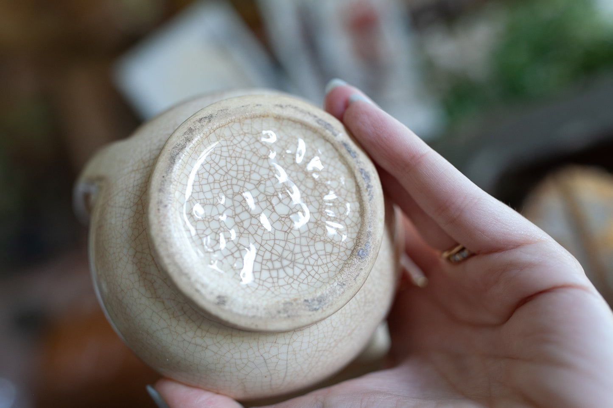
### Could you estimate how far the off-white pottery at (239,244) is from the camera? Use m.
About 0.152m

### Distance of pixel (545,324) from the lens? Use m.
About 0.154m

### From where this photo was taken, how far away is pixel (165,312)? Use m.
About 0.151m

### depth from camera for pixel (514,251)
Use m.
About 0.165m

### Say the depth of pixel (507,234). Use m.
About 0.168m

